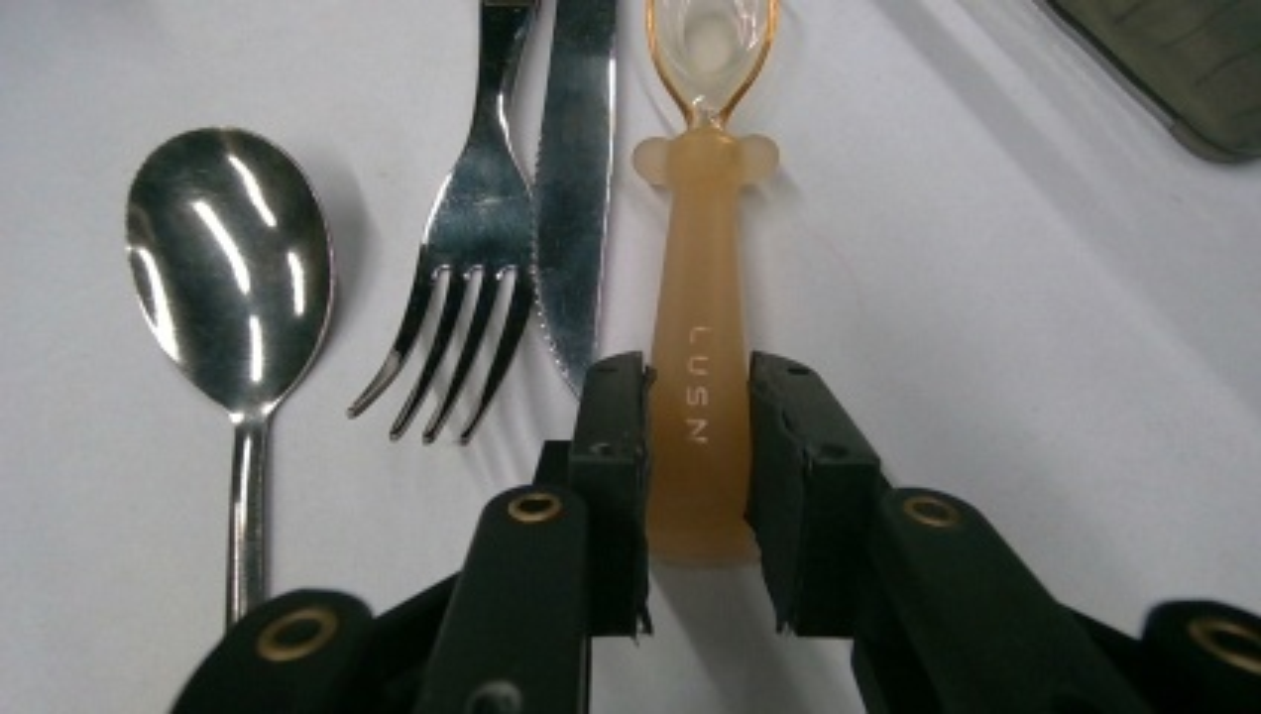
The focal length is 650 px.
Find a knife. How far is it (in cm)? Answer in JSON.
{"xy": [575, 141], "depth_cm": 13.0}
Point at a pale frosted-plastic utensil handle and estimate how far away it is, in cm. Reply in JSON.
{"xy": [703, 165], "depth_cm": 12.0}
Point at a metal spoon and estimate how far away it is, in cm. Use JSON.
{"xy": [230, 248], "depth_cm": 11.5}
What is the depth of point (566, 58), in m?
0.136
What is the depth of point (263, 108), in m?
0.144
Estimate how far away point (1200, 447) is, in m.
0.107
